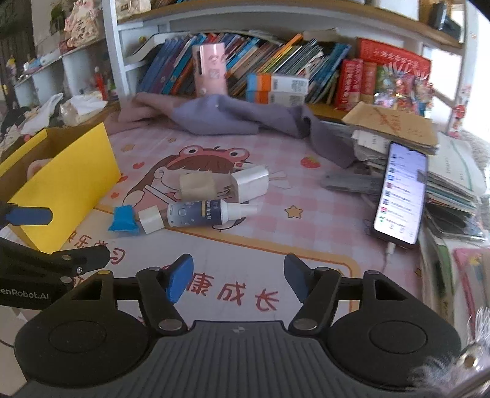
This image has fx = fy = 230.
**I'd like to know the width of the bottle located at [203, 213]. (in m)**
Approximately 0.032 m

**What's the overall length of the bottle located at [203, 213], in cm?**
Approximately 12.3 cm

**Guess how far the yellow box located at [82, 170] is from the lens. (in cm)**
Approximately 29.8 cm

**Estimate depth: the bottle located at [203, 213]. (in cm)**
Approximately 28.2 cm

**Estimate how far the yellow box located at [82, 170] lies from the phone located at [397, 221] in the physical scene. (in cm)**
Approximately 46.8 cm

